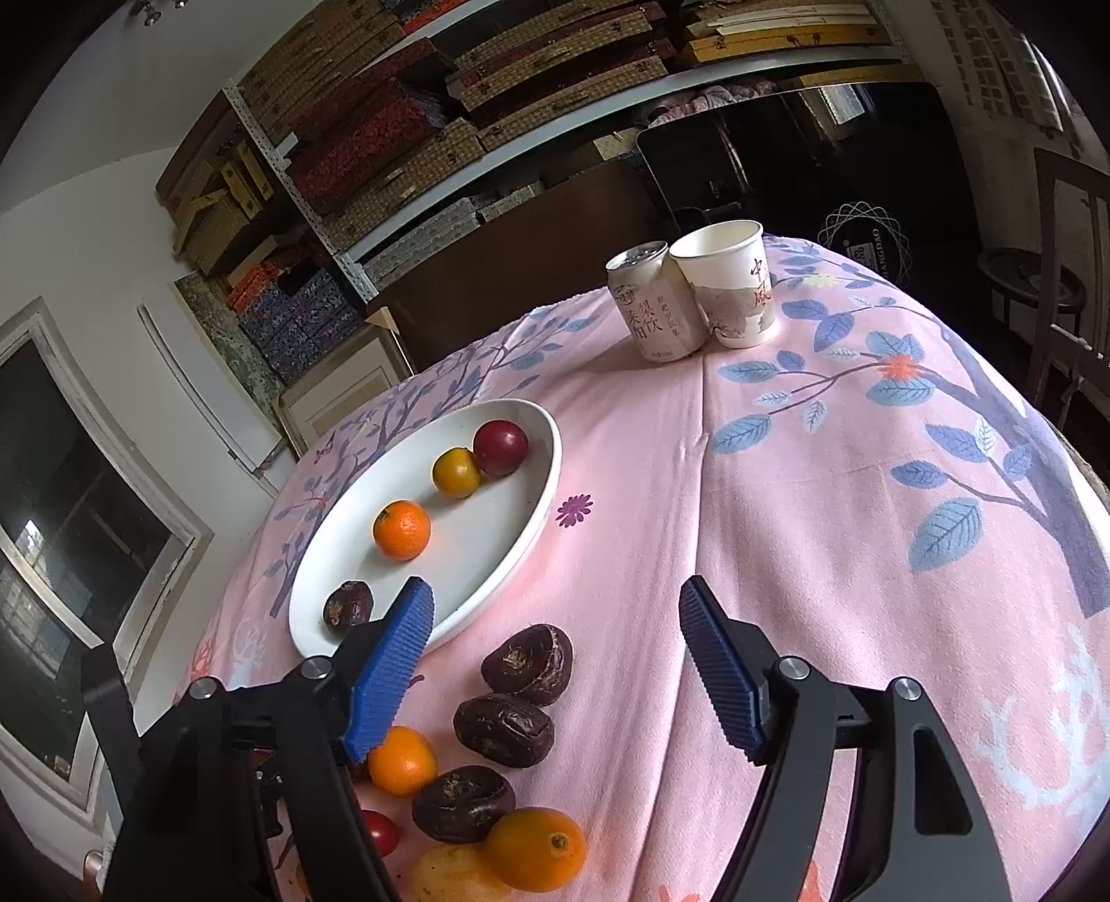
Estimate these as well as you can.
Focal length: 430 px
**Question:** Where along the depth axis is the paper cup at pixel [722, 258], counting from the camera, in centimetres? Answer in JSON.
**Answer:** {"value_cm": 24.0}

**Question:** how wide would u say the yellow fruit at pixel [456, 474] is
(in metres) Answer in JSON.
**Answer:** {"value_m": 0.036}

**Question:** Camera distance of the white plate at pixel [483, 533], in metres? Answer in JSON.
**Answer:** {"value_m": 0.284}

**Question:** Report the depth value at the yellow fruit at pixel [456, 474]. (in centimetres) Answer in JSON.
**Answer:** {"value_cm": 31.2}

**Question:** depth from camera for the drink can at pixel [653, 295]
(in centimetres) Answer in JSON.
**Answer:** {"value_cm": 29.7}

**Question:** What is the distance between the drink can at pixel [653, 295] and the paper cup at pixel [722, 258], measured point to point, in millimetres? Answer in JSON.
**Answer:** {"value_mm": 67}

